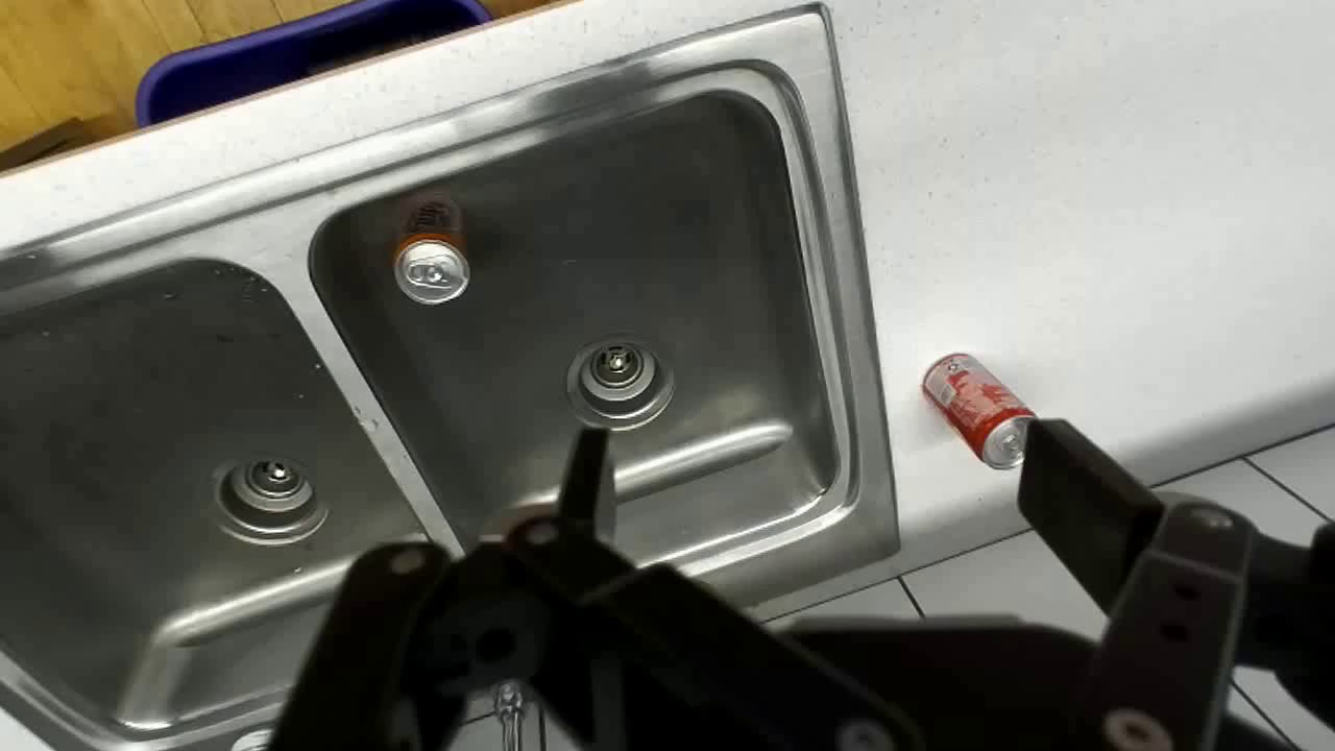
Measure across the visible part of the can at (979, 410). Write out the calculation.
True size ~ 5.6 cm
Edges: (958, 431), (1005, 385)
Apparent size = sqrt((1005 - 958)**2 + (431 - 385)**2) = 66 px
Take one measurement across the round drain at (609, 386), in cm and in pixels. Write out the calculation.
True size ~ 10.6 cm
Edges: (569, 397), (669, 370)
Apparent size = sqrt((669 - 569)**2 + (397 - 370)**2) = 104 px
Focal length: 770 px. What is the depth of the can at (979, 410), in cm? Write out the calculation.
Distance from the camera = focal length * true size / apparent size = 770 * 5.6 / 66 = 65.3 cm
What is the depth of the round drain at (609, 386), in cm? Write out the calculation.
Distance from the camera = focal length * true size / apparent size = 770 * 10.6 / 104 = 78.5 cm
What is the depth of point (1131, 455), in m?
0.800
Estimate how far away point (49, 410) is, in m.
0.684
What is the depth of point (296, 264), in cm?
53.5
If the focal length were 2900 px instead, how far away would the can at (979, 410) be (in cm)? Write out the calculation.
Distance from the camera = focal length * true size / apparent size = 2900 * 5.6 / 66 = 246.1 cm
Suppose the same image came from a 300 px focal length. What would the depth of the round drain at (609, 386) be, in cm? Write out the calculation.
Distance from the camera = focal length * true size / apparent size = 300 * 10.6 / 104 = 30.6 cm
